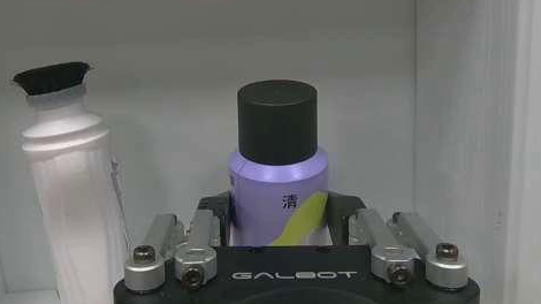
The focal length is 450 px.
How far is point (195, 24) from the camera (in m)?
0.26
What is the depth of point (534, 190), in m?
0.17
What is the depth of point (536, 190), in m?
0.17
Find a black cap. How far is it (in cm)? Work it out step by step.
Location: (53, 78)
Edges: (20, 84), (86, 71)
Apparent size = √((86 - 20)² + (84 - 71)²) = 67 px
True size ≈ 2.9 cm
Distance from the camera = focal length · true size / apparent size = 450 · 2.9 / 67 = 19.5 cm
